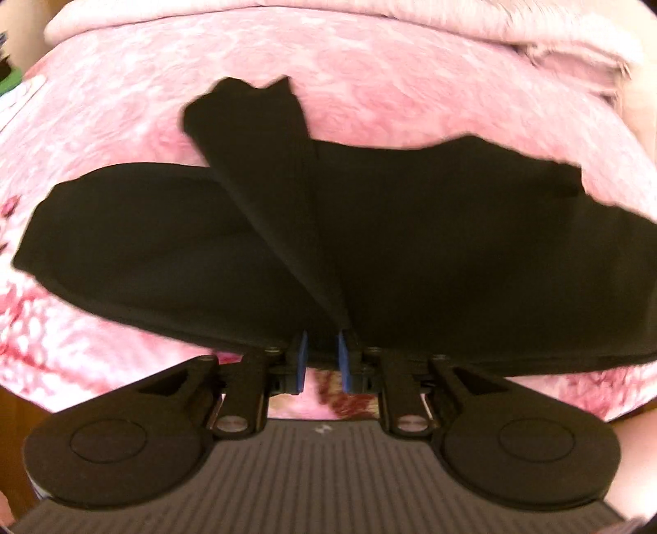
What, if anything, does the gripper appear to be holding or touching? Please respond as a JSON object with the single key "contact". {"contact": "black fabric"}
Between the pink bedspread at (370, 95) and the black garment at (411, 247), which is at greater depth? Between the black garment at (411, 247) and the pink bedspread at (370, 95), the one that lies farther from the camera is the pink bedspread.
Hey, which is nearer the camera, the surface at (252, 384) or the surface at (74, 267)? Between the surface at (74, 267) and the surface at (252, 384), the nearer to the camera turns out to be the surface at (252, 384).
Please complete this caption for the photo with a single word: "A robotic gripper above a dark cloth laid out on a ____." Bed
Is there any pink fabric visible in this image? Yes, there is.
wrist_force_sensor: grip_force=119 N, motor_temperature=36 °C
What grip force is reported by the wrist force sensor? 119 N
